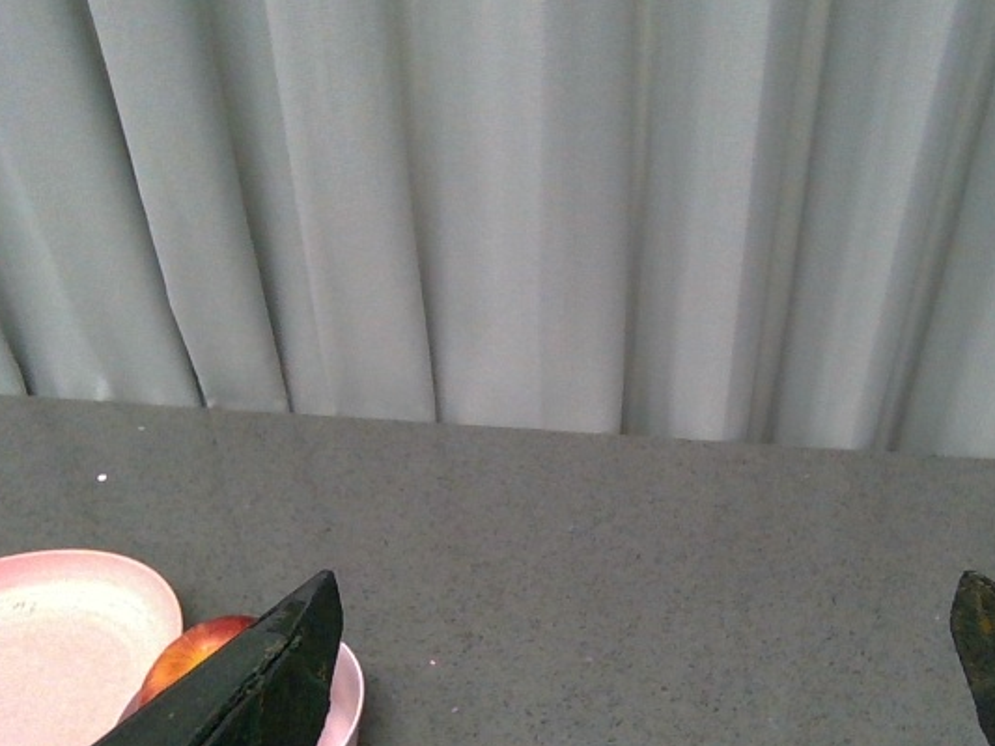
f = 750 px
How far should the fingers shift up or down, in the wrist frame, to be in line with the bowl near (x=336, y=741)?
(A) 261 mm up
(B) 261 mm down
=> (B) 261 mm down
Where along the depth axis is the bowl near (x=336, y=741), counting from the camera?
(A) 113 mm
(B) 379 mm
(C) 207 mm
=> (B) 379 mm
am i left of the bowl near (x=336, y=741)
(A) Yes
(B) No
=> (B) No
